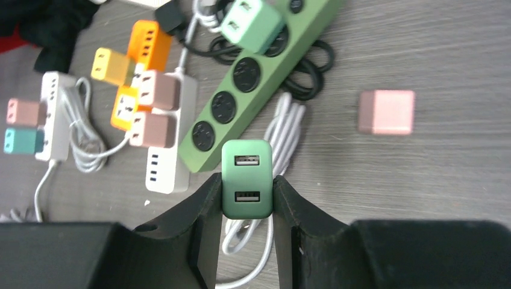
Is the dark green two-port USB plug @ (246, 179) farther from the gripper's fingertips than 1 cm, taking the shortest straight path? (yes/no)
yes
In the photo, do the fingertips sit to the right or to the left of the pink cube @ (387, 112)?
left
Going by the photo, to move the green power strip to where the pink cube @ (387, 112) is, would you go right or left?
right
